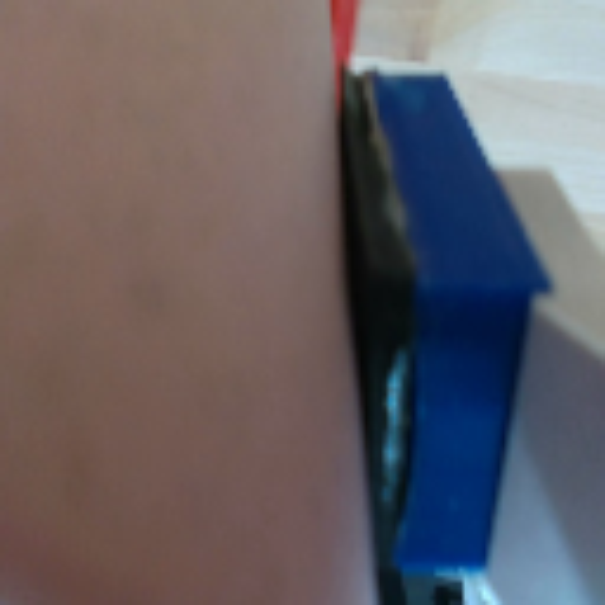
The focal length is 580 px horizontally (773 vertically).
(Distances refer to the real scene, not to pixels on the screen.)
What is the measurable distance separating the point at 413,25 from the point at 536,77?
86 mm

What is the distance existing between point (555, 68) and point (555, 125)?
31mm

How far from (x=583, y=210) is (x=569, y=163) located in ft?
0.116

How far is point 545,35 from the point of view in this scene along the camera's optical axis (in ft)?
1.192

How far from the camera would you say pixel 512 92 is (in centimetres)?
38.2

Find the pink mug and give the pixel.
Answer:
[167, 304]

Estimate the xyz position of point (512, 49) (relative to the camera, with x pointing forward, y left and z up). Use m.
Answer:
(0.368, -0.131, 0.118)

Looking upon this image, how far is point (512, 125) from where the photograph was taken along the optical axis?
39.3 cm

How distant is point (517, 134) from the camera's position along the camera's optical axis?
396mm

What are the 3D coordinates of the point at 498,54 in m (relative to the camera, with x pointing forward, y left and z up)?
(0.369, -0.122, 0.116)

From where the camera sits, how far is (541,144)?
0.400m

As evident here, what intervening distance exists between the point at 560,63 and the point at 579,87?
20 mm

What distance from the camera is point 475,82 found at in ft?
1.241

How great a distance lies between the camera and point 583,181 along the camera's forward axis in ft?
1.363

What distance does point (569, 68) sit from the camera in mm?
374
